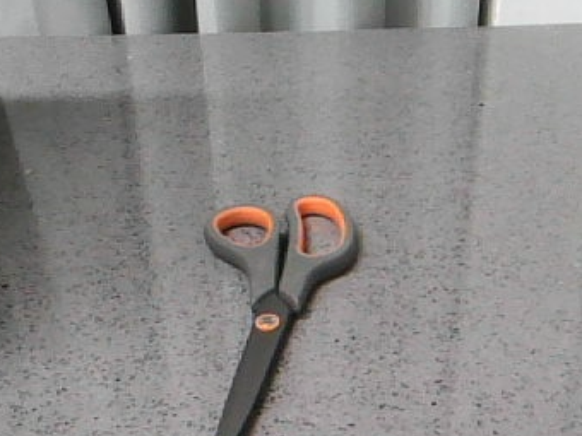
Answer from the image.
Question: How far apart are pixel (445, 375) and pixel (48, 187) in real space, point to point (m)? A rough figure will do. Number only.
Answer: 0.28

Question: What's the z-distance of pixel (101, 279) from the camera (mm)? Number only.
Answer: 414

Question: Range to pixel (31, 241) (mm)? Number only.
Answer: 447

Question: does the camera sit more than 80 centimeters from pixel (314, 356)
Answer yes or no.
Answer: No

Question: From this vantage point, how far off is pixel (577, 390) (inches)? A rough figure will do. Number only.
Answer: 13

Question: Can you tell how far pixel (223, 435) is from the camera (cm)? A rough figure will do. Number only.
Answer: 31

